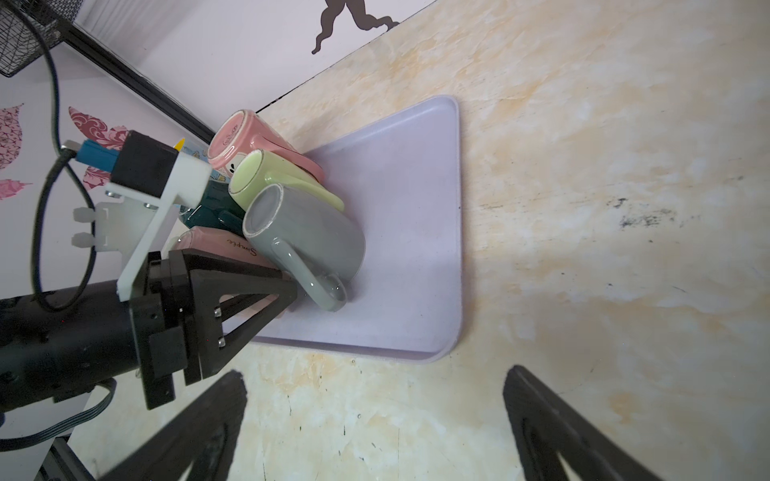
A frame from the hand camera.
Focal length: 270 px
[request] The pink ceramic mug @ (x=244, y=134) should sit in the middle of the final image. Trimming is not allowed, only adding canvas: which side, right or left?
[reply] left
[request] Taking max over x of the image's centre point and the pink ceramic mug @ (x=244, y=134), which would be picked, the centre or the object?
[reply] the centre
